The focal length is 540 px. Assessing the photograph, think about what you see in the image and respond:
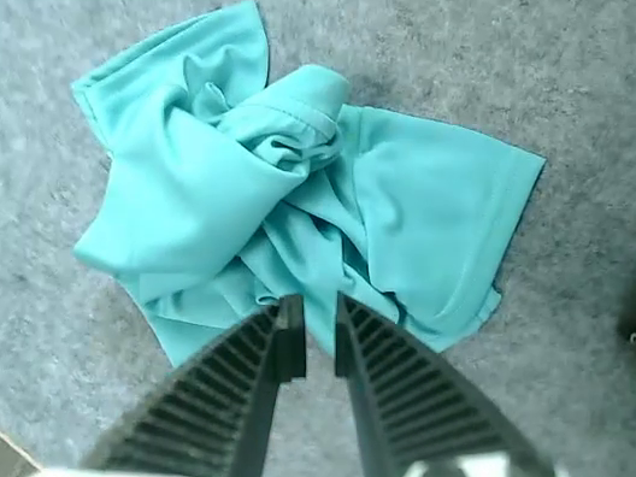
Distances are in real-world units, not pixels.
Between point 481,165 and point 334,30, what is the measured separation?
0.113 m

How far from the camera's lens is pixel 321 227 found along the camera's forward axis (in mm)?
275

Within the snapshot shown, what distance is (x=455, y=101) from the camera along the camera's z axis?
293 millimetres

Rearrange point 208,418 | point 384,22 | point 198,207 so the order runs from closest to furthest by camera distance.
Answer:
point 208,418 < point 198,207 < point 384,22

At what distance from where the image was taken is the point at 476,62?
0.964ft

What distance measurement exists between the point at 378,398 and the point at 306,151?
16.6cm

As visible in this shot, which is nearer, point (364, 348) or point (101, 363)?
point (364, 348)

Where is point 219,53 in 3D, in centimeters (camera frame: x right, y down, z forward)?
(-5.5, -10.4, 30.5)

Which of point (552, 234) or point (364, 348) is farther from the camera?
point (552, 234)

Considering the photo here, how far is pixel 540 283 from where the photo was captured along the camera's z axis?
0.282 m

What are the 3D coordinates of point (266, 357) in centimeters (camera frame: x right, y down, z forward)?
(-1.0, 2.4, 11.2)

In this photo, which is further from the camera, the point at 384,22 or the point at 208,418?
the point at 384,22

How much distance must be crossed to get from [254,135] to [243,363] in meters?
0.149

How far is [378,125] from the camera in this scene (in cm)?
29.3

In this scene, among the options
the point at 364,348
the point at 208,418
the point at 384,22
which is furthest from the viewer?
the point at 384,22

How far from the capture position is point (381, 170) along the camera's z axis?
0.924ft

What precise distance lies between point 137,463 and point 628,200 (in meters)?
0.275

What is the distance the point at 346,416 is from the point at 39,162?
0.230 metres

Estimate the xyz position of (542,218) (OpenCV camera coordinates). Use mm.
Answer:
(118, -10, 283)

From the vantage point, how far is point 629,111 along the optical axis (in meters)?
0.279

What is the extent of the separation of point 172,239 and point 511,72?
0.198 metres

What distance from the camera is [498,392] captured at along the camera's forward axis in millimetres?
281

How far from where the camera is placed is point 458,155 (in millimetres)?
287
